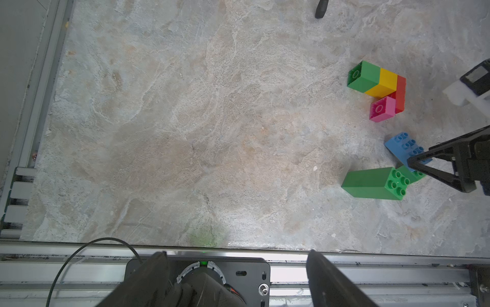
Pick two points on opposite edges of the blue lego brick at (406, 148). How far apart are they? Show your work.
True size ~ 4.5 cm
Edges: (397, 158), (414, 140)
Size in pixels = sqrt((414 - 397)**2 + (158 - 140)**2) = 25 px
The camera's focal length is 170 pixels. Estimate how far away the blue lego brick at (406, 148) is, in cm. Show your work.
Distance = focal length * true size / size in pixels = 170 * 4.5 / 25 = 30.6 cm
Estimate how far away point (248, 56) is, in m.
0.295
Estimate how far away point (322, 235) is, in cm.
28.2
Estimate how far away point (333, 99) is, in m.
0.315
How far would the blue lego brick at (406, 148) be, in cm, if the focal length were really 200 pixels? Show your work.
Distance = focal length * true size / size in pixels = 200 * 4.5 / 25 = 36.0 cm
